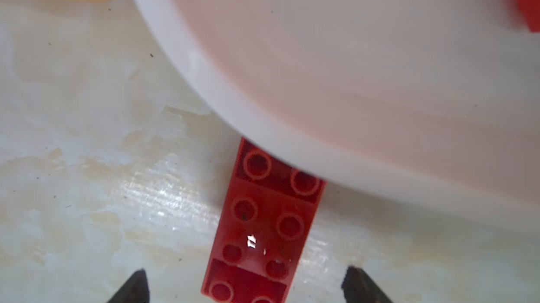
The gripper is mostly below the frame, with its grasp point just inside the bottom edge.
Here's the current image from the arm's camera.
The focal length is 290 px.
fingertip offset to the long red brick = 0.6 cm to the right; 0.8 cm up; 1.4 cm forward
